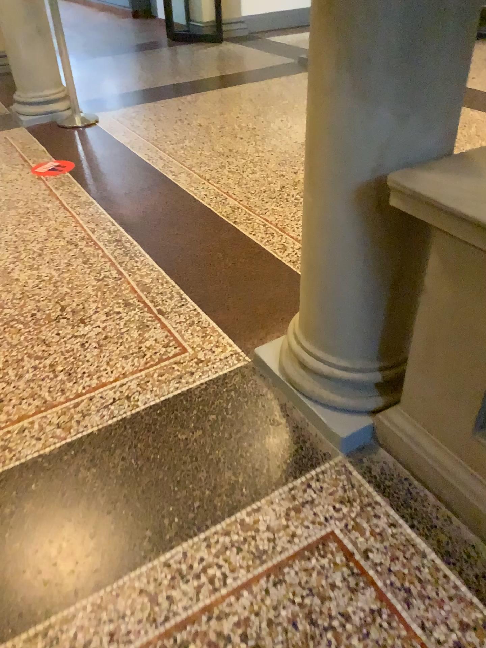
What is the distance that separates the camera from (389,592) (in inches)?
53.4

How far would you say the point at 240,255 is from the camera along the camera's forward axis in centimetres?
274

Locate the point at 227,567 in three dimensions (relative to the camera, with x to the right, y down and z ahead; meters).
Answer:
(-0.04, 0.66, 1.42)

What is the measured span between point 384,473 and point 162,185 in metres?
2.52

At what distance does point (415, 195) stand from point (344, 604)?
1012mm

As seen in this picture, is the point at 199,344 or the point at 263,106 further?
the point at 263,106

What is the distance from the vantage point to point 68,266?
273 cm

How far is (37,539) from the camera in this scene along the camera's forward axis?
1505 mm

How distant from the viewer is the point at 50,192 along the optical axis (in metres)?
3.51

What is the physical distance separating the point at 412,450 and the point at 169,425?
79cm

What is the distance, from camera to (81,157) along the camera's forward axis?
4027 mm

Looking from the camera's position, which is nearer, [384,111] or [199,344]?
[384,111]

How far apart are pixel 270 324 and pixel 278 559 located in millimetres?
1025

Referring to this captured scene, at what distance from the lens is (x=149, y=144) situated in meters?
4.22

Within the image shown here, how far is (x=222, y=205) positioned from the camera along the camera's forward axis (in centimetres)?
323

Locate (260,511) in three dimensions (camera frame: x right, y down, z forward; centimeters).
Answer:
(5, 56, 156)

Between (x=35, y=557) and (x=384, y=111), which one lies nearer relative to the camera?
(x=384, y=111)

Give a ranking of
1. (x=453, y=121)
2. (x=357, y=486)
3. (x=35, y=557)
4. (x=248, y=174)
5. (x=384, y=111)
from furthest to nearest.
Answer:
(x=248, y=174)
(x=357, y=486)
(x=35, y=557)
(x=453, y=121)
(x=384, y=111)

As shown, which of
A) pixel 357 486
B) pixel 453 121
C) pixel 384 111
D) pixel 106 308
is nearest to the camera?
pixel 384 111

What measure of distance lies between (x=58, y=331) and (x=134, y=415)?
636 mm

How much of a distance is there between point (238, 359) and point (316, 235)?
73 centimetres

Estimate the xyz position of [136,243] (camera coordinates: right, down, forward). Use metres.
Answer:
(-0.57, -0.40, 2.89)

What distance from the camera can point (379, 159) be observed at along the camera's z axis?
130cm
